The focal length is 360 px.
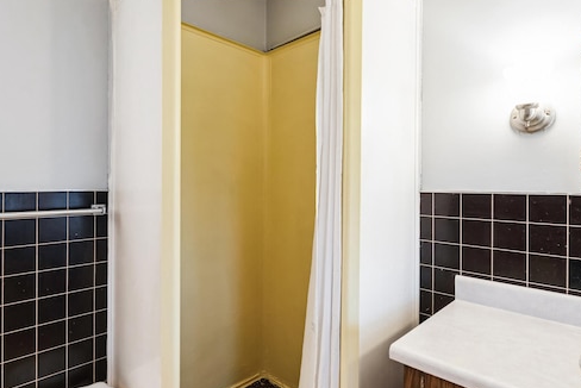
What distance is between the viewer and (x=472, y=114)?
4.84ft

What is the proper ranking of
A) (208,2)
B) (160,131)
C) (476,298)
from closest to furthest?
1. (160,131)
2. (476,298)
3. (208,2)

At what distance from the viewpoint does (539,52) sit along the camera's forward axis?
1334mm

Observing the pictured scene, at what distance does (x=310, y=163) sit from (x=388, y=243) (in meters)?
0.74

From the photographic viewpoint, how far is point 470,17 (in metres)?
1.47

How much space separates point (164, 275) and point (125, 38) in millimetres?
986

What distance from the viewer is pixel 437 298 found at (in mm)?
1565

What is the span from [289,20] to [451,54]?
990 mm

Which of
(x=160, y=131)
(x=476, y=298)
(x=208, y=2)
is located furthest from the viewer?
(x=208, y=2)

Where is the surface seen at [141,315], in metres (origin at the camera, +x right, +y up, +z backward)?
(-0.58, -0.47, -1.35)

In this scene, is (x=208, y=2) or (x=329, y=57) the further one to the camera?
(x=208, y=2)

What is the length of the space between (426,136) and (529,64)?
42 centimetres

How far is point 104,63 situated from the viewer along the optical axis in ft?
4.97

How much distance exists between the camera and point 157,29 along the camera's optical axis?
119cm

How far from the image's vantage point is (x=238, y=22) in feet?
6.75

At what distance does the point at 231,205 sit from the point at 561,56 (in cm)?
157

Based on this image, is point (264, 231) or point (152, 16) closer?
point (152, 16)

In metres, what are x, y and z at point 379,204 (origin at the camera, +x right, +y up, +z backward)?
(0.32, -0.04, -1.34)

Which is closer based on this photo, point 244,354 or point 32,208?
point 32,208

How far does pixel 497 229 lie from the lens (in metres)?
1.42

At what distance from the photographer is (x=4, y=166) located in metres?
1.27

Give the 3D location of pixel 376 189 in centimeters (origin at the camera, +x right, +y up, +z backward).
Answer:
(31, 2, -132)

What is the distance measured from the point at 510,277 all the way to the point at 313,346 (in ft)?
2.56
